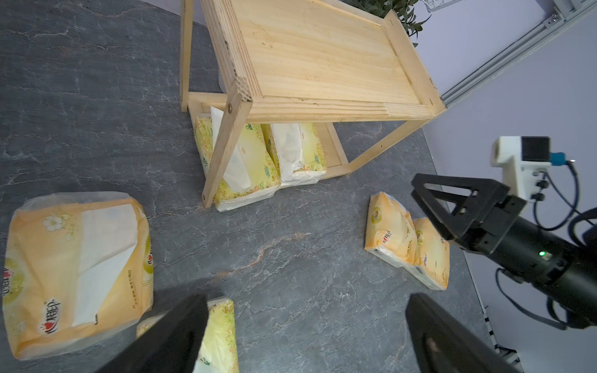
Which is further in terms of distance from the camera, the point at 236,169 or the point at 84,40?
the point at 84,40

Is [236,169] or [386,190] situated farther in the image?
[386,190]

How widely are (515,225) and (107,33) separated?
0.612 m

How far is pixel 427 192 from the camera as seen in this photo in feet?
0.784

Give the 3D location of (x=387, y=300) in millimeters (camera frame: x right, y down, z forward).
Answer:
(178, 213, 425)

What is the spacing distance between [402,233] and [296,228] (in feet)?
0.741

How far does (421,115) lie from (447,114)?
2.034ft

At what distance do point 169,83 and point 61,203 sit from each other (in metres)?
0.232

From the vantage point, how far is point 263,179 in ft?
1.046

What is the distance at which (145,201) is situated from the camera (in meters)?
0.297

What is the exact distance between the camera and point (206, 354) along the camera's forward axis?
0.233 metres

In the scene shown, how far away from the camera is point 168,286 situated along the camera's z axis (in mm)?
277

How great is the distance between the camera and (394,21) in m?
0.329

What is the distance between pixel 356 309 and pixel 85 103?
0.522 m

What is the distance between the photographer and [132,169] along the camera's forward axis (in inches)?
11.90

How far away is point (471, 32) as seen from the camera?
1.857 ft

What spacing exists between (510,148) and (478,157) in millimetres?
549

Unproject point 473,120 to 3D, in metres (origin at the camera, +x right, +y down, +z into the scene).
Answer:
(0.580, -0.205, 0.689)

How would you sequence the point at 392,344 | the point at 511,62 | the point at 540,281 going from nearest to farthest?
the point at 540,281, the point at 392,344, the point at 511,62

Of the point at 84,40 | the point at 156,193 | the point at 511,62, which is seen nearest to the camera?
the point at 156,193

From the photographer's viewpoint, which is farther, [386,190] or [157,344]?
[386,190]

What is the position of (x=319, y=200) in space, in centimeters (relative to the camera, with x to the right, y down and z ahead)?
(4.4, 2.7, 43.3)

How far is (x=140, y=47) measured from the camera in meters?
0.368
